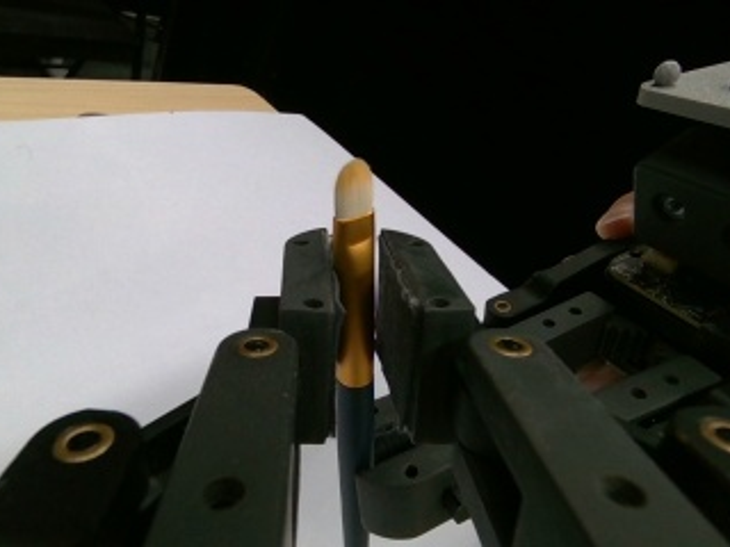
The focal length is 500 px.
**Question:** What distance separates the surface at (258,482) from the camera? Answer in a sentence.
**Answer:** The z-distance from the camera to the surface at (258,482) is 1.9 inches.

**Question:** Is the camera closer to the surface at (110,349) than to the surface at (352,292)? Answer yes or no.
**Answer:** No

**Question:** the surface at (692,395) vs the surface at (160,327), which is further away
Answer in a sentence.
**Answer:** Between the surface at (692,395) and the surface at (160,327), the more distant from the lens is the surface at (160,327).

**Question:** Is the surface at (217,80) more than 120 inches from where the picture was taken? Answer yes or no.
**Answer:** No

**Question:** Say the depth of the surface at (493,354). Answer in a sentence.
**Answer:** From the lens, the surface at (493,354) is about 2.8 inches away.

